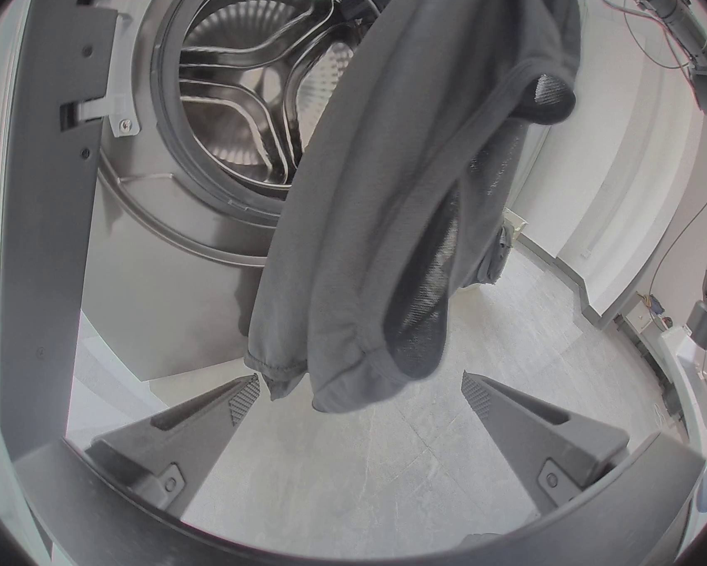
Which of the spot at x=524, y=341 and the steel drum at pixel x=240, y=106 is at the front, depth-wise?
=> The steel drum at pixel x=240, y=106.
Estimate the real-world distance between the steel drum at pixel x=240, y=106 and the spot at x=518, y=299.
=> About 131.9 cm.
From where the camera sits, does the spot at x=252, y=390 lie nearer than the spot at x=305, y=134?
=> Yes.
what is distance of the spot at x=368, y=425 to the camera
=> About 37.9 cm.
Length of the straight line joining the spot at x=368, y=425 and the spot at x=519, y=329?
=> About 76.0 cm.
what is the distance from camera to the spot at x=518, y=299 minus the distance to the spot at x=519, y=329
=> About 19.8 cm.
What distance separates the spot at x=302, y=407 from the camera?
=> About 37.0 cm.
